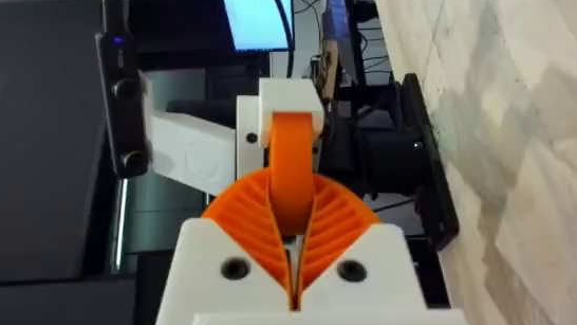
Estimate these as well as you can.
Query: Estimate how far from the lens pixel (x=126, y=218) is. [feet] Answer in a sentence.
Result: The scene depth at pixel (x=126, y=218) is 11.1 feet.
Query: How far apart are pixel (x=84, y=98) and pixel (x=70, y=158) in real space, point to point? [feet] Answer in a sentence.
Result: The estimated distance from pixel (x=70, y=158) to pixel (x=84, y=98) is 1.8 feet.
Query: Which is farther out, pixel (x=443, y=114) or pixel (x=84, y=98)? Answer in a sentence.
Result: Comparing pixel (x=443, y=114) with pixel (x=84, y=98), the object at greater depth is pixel (x=84, y=98).
Query: closer to camera: pixel (x=167, y=69) or pixel (x=70, y=158)? Answer in a sentence.
Result: Of pixel (x=167, y=69) and pixel (x=70, y=158), nearest the camera position is pixel (x=70, y=158).
Query: Estimate the camera's range to pixel (x=62, y=78). [feet] Answer in a sentence.
Result: The scene depth at pixel (x=62, y=78) is 10.8 feet.
Query: Work out how far pixel (x=62, y=78) is from pixel (x=167, y=69). [feet] Answer in a sentence.
Result: The Euclidean distance from pixel (x=62, y=78) to pixel (x=167, y=69) measures 3.8 feet.
